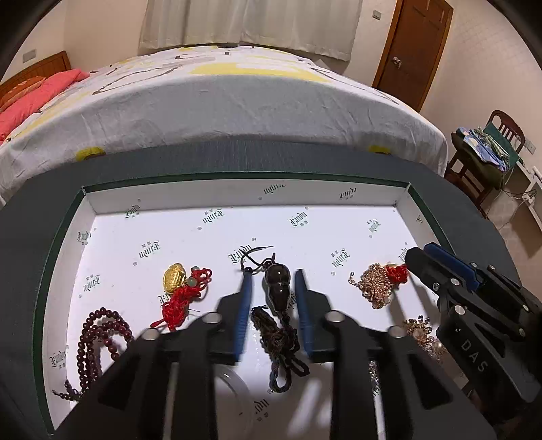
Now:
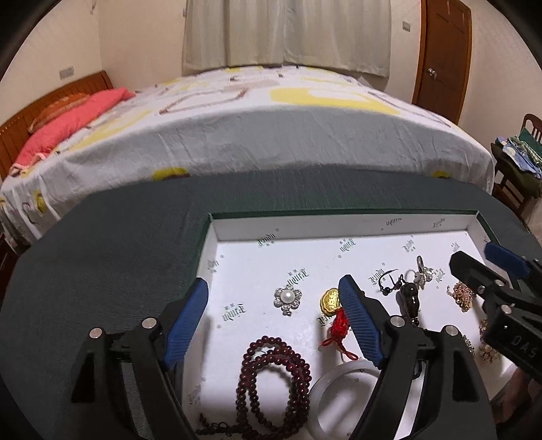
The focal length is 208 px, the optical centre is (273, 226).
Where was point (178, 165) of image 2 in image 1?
[95, 144]
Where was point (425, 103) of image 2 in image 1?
[386, 90]
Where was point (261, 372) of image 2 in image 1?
[105, 346]
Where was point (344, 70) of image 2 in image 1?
[302, 52]
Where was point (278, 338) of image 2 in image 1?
[115, 312]
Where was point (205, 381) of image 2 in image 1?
[68, 349]
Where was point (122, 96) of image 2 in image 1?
[76, 78]
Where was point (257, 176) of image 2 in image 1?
[160, 150]
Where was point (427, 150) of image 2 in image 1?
[361, 121]
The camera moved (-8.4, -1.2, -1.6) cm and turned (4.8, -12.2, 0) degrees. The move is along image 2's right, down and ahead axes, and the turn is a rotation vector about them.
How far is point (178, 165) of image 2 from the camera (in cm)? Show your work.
Match in image 1: (95, 144)
Lens distortion: too large to triangulate
Depth by eye ≈ 32.9 cm
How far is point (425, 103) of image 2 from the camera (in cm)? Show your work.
Match in image 1: (386, 90)
Lens distortion: too large to triangulate
Depth by eye ≈ 136.6 cm
